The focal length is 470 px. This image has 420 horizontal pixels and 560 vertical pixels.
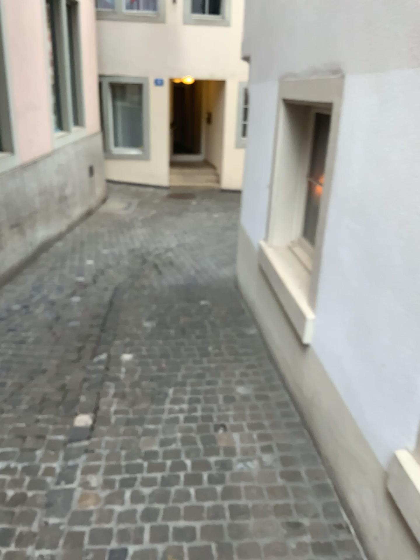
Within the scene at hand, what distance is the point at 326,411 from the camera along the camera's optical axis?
2.30 meters

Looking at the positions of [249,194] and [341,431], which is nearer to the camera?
[341,431]

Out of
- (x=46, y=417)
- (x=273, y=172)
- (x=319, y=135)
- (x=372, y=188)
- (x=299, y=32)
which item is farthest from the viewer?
(x=273, y=172)

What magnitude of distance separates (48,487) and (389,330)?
1656 millimetres

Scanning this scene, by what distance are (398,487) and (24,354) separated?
2738 mm

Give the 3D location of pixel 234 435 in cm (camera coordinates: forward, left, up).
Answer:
(256, -13, -87)

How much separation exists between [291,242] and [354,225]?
150 centimetres

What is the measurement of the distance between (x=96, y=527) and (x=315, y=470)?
1.02 metres

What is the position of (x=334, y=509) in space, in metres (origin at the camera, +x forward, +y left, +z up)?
(2.04, -0.54, -1.01)

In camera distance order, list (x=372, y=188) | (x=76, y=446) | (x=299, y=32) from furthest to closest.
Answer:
(x=299, y=32) → (x=76, y=446) → (x=372, y=188)

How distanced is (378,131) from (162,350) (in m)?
2.36

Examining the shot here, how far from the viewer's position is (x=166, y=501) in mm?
2096

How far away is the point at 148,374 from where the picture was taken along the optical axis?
3.23 metres

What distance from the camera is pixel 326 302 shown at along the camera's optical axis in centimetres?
238

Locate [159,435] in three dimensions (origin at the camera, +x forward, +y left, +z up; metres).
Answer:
(2.56, 0.27, -0.87)

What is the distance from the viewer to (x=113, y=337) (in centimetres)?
381

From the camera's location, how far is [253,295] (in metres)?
4.26

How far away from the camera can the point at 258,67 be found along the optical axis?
430 centimetres

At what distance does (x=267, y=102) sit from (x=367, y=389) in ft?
9.33

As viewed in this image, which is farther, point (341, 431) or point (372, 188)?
point (341, 431)

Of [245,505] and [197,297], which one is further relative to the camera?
[197,297]

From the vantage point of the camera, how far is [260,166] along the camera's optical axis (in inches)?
164

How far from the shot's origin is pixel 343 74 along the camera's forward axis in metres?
2.12
